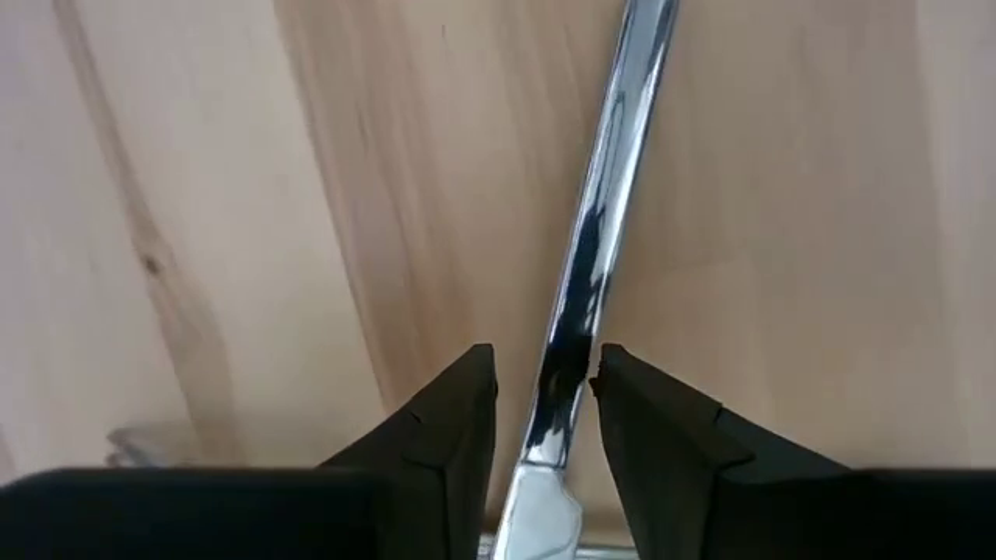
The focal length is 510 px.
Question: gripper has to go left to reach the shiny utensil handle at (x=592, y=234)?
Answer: no

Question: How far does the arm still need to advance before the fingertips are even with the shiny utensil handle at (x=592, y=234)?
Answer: approx. 1.8 centimetres

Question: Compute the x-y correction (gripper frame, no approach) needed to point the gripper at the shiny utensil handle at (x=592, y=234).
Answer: right: 1.1 centimetres, up: 2.6 centimetres

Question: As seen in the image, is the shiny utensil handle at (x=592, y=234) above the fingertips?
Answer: yes

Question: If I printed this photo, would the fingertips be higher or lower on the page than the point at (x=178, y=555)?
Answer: higher

